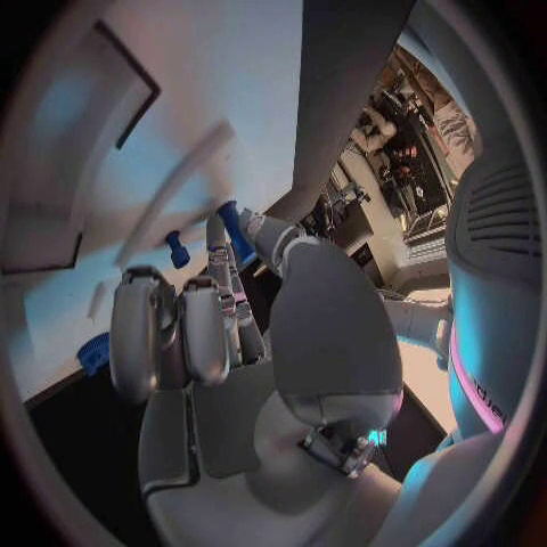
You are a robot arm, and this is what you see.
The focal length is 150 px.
Input: From this vantage point, how far off is the surface at 334,201? Measure in feet. No need to be exact.
Output: 4
Input: Nearer to camera: the surface at 334,202, or the surface at 370,143?
Output: surface at 334,202
Input: Say how far the surface at 370,143 is from the surface at 250,117. Measure in feet. No need to be exact.
Output: 9
Input: Of the surface at 250,117 and the surface at 286,144, which is a longer way from the camera?
Output: surface at 286,144
Input: From the camera's point of view, how much farther is the surface at 366,256 than the surface at 310,124? Measure in feet. No need to be exact.
Output: 8
